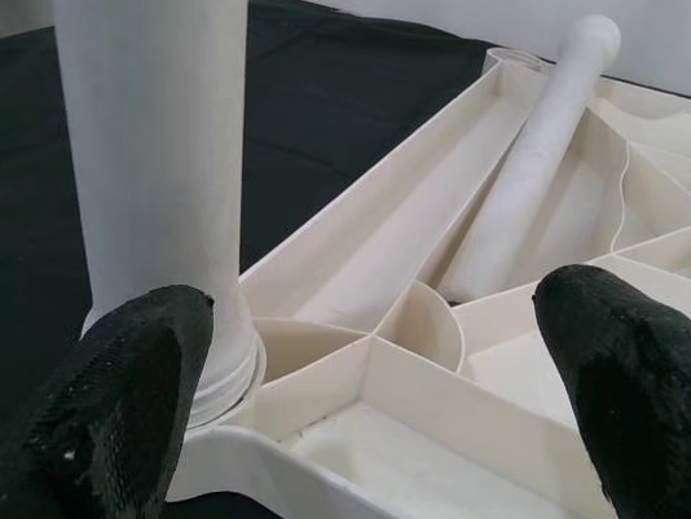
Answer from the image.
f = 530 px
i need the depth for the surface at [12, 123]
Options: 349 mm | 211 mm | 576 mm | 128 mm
349 mm
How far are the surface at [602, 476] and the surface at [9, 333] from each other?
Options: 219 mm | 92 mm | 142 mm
219 mm
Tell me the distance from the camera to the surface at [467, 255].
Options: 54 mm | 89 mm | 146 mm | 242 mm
242 mm
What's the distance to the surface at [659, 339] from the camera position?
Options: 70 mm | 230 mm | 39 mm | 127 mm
70 mm
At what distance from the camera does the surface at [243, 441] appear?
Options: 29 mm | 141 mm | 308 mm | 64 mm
141 mm
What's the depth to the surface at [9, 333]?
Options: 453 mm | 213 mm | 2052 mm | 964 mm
213 mm
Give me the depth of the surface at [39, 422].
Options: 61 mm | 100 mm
61 mm
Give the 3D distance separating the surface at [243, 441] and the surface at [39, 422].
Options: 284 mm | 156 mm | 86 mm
86 mm
